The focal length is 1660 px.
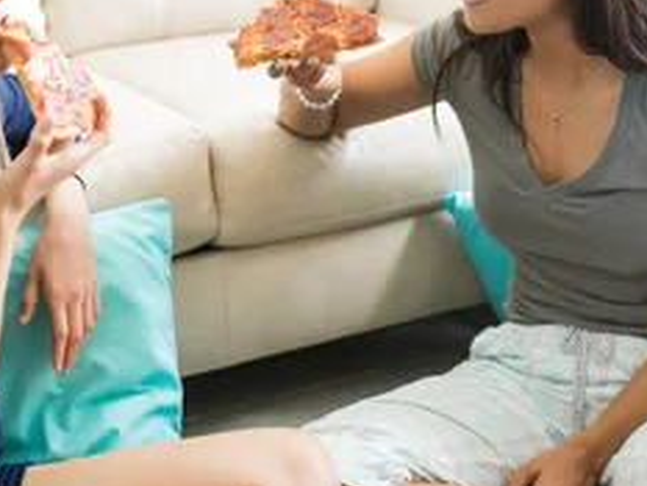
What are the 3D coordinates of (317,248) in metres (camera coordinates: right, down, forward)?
(-0.01, 0.01, 2.48)

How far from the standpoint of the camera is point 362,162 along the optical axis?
242cm

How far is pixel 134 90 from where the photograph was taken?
8.45 ft

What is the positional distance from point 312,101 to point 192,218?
0.24 meters

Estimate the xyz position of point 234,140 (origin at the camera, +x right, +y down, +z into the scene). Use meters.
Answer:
(-0.13, -0.15, 2.35)

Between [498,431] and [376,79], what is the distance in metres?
0.52

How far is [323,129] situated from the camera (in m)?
2.37

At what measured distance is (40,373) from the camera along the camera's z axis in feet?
6.78

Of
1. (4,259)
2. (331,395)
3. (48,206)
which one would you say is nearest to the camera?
(4,259)

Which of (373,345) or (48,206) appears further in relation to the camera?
(373,345)

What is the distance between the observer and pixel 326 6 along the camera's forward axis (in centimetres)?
221

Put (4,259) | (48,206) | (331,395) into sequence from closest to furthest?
1. (4,259)
2. (48,206)
3. (331,395)

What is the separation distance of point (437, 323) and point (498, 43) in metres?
0.89

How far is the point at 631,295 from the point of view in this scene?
6.69 feet

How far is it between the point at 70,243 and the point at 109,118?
0.68 ft

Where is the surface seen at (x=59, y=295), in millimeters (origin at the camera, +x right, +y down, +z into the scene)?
(-315, 62, 2006)

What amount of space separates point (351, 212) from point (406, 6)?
2.28 feet

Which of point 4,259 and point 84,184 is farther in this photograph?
point 84,184

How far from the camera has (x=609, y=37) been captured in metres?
1.95

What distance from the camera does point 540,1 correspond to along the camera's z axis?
1938 millimetres

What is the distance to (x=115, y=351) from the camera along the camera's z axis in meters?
2.12

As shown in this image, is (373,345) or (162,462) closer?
(162,462)

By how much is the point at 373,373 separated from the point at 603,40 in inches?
35.2
